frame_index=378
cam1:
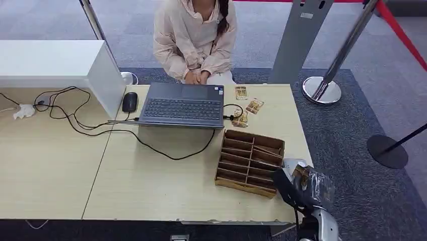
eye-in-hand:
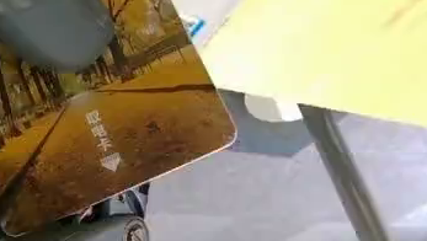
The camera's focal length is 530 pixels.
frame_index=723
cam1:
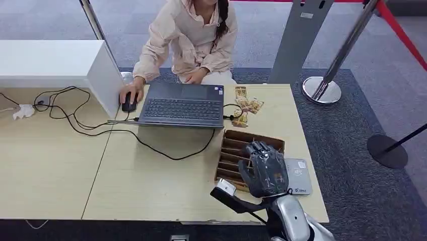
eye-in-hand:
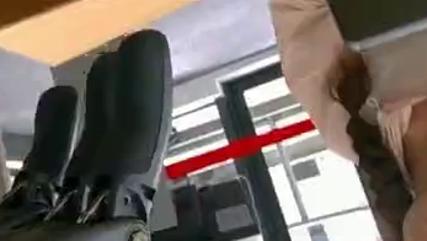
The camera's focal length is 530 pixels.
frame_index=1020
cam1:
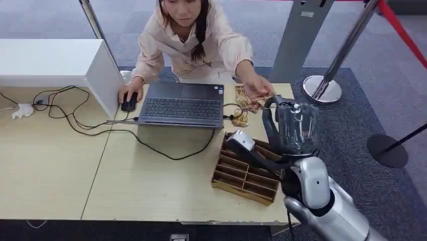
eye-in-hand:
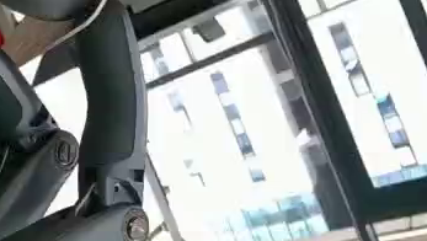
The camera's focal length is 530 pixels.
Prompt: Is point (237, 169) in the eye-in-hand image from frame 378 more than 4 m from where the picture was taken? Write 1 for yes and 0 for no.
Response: 0

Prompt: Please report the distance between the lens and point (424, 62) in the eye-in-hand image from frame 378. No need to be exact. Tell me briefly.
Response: About 0.3 m.

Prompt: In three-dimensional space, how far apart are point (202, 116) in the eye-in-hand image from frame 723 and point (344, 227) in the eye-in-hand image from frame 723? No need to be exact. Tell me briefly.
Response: Looks like 1.2 m.

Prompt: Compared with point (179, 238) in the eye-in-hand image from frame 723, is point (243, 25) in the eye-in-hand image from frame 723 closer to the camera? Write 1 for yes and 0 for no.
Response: 0

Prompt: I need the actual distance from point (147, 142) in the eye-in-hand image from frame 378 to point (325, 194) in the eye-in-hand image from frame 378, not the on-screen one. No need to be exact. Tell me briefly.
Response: Roughly 2.4 m.

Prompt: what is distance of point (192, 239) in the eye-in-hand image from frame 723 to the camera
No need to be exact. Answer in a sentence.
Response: It's about 1.1 m away.

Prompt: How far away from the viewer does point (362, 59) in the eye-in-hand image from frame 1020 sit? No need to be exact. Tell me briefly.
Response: Looks like 3.4 m.

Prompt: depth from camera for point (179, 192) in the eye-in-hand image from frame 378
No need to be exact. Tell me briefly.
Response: 2.1 m.

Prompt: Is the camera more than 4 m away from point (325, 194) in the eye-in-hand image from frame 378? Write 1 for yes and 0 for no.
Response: 0

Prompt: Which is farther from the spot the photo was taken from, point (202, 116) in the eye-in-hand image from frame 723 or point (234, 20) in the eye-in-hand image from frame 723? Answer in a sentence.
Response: The farther one is point (202, 116) in the eye-in-hand image from frame 723.

